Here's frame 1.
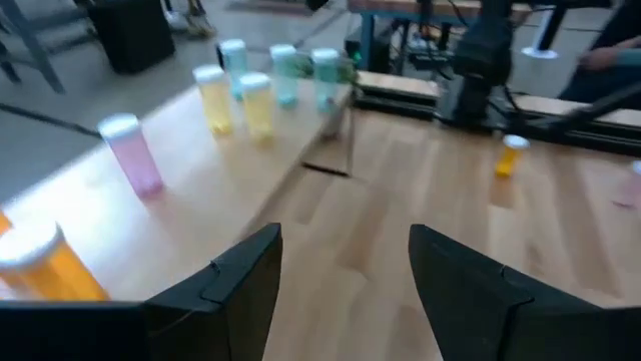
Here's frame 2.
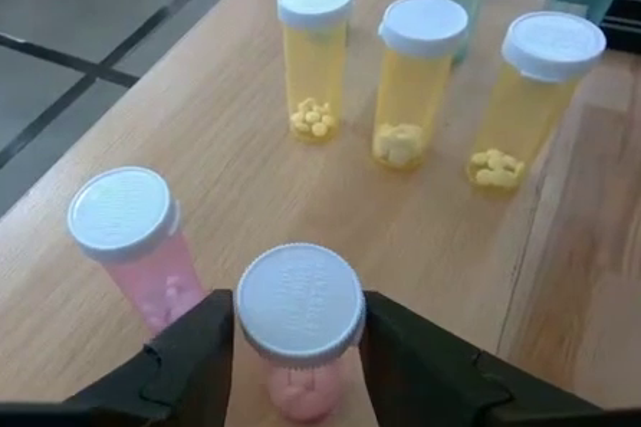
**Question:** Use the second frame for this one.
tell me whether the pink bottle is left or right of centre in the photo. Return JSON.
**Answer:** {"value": "left"}

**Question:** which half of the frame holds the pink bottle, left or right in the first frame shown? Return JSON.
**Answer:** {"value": "left"}

